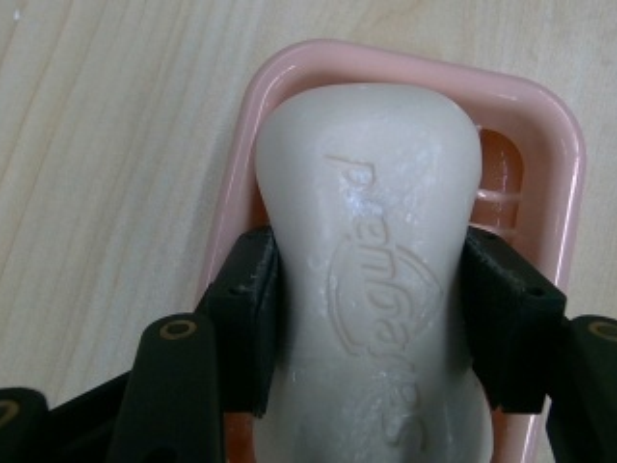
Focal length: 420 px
Can you tell how far the pink soap dish at (552,153) is from the camera? [inches] Answer in a sentence.
Answer: The depth is 3.9 inches.
How far is point (295,26) from where the picture was taken? [inches] Tell me briefly.
Answer: Roughly 5.4 inches.
Estimate depth: point (496,164). [inches] Answer in a sentence.
Answer: It's about 4.4 inches away.
Can you measure the pink soap dish at (552,153) to point (295,26)? [inches] Tell me briefly.
Answer: About 3.4 inches, straight-line.
From where this photo was taken, how far away is point (338,321)? [inches] Tell me briefly.
Answer: Roughly 2.8 inches.
